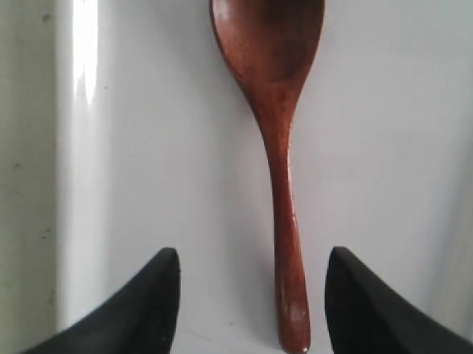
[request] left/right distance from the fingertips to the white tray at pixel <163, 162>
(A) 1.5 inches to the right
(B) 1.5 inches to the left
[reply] (B)
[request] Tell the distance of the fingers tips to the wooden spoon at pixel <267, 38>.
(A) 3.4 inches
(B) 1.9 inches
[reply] (A)
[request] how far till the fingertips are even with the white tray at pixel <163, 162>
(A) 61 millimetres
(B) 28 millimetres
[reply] (A)
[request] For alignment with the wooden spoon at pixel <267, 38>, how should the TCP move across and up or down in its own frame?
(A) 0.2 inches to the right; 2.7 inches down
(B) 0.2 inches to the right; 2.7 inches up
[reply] (B)
